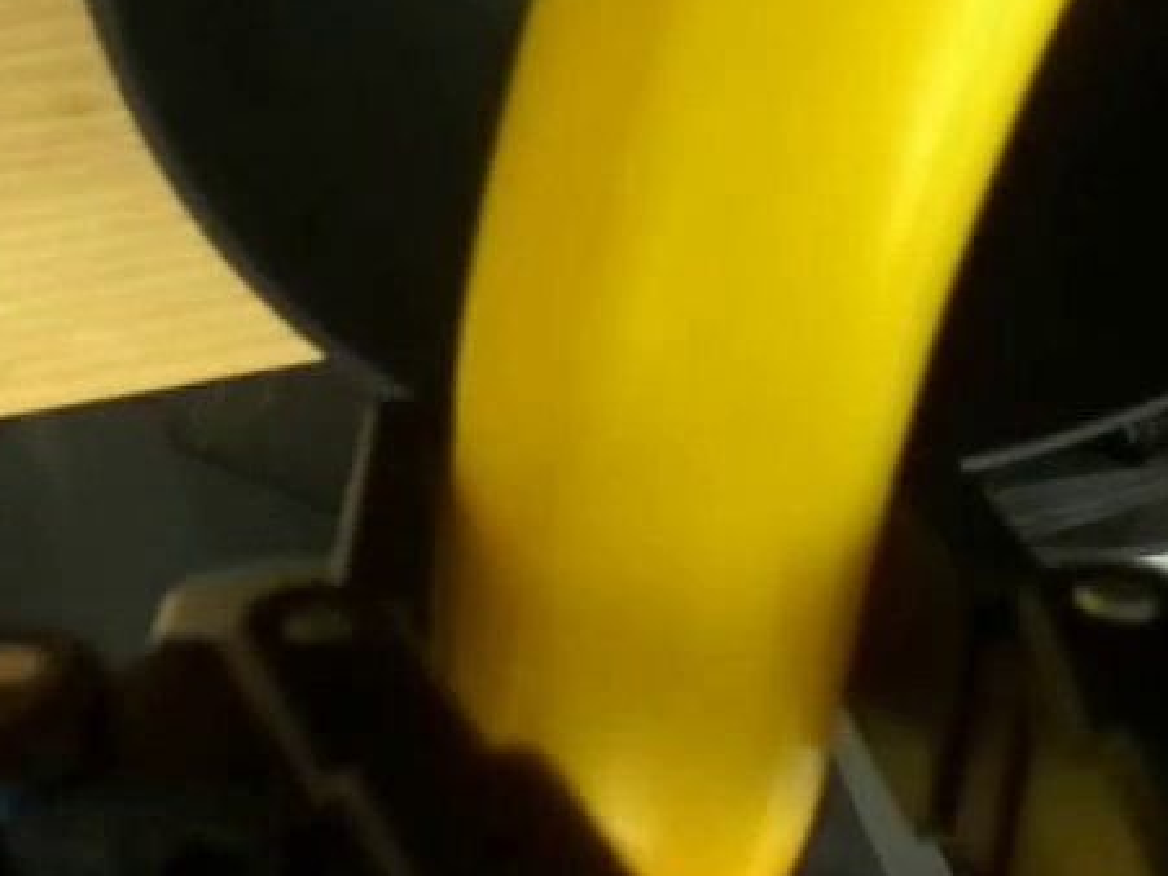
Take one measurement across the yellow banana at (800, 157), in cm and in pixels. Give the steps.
True size ≈ 3.3 cm
Edges: (521, 45), (973, 227)
Size in the image = √((973 - 521)² + (227 - 45)²) = 487 px
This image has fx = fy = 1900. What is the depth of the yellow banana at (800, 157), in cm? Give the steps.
Distance = focal length × true size / size in the image = 1900 × 3.3 / 487 = 12.9 cm
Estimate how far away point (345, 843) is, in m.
0.100
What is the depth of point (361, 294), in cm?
18.0
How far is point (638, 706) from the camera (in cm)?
13.8
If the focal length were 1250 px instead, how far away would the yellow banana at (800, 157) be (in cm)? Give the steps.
Distance = focal length × true size / size in the image = 1250 × 3.3 / 487 = 8.5 cm
